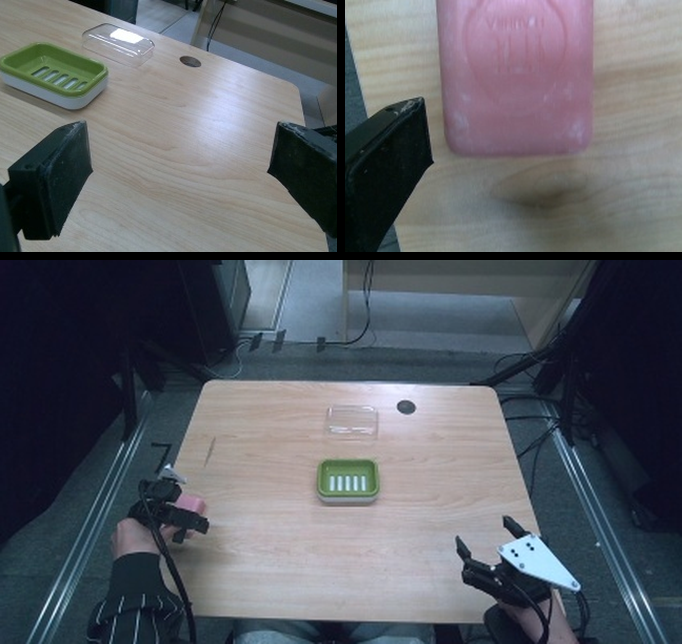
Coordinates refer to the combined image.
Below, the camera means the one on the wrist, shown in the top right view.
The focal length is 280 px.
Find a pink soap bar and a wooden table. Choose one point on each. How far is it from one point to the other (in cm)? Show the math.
Pink soap bar: at (515, 53), depth ≈ 9.2 cm
Wooden table: at (678, 32), depth ≈ 12.0 cm
Offset in the image plane ≈ 6.9 cm
Depth offset = 12.0 - 9.2 = 2.8 cm
Distance = √(offset in the image plane² + depth offset²) = √(6.9² + 2.8²) = 7.4 cm
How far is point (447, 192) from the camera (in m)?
0.127
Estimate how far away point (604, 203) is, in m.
0.130
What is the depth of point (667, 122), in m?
0.125
